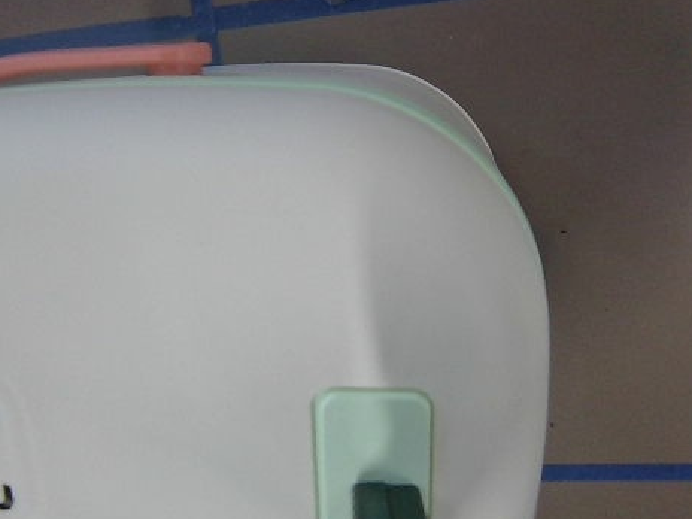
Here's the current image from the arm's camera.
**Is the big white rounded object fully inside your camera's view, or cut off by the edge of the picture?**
It is cut off by the edge of the picture.

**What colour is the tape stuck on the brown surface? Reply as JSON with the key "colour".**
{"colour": "blue"}

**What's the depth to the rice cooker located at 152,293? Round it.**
Around 15 cm

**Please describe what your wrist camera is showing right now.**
A large white object with rounded corners and a pale green trim line fills most of the view, with a pale green panel on it near the bottom. It sits on a brown surface marked with strips of tape, and a long, salmon-coloured piece is visible at the upper left.

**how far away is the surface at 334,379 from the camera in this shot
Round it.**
Around 15 cm

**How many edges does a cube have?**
Twelve edges

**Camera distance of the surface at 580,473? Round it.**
Around 35 cm

